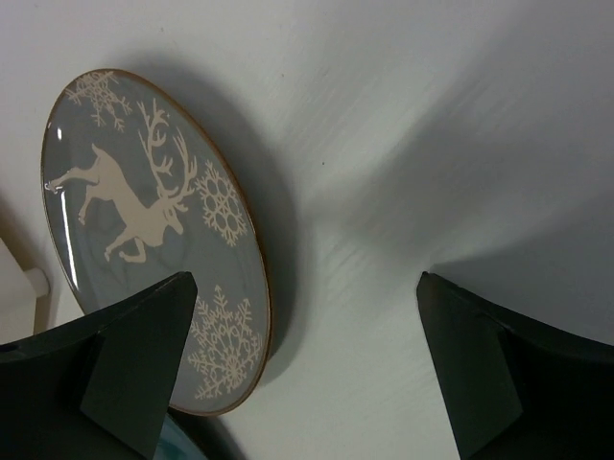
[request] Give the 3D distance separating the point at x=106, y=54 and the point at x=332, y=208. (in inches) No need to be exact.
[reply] 7in
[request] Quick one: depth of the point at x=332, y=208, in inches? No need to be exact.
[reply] Its depth is about 6in.
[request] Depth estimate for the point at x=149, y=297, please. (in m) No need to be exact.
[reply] 0.11m.
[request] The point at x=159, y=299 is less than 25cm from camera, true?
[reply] Yes.
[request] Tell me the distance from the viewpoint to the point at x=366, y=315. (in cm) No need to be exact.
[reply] About 17cm.
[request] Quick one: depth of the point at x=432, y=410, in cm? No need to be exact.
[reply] That's 16cm.
